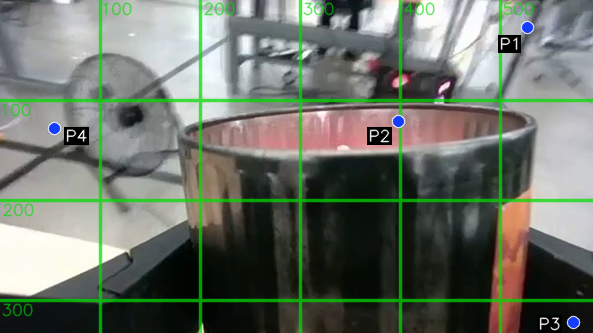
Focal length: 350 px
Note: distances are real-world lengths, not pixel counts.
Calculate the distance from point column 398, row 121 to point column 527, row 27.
298 cm.
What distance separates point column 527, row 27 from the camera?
242 cm.
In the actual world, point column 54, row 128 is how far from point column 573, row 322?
250 cm.
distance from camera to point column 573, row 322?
7 cm.
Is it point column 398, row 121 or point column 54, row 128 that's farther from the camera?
Point column 54, row 128.
